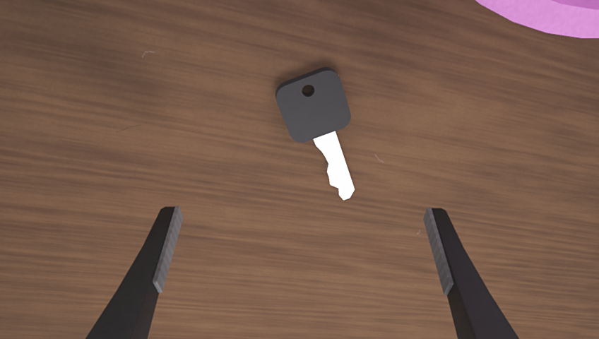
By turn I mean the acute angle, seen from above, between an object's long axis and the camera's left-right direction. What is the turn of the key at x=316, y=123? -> 71 degrees.
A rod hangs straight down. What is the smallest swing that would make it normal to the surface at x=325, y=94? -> 0 degrees.
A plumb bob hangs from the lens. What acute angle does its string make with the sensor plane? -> 57 degrees.
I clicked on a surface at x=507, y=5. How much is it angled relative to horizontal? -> 0 degrees.
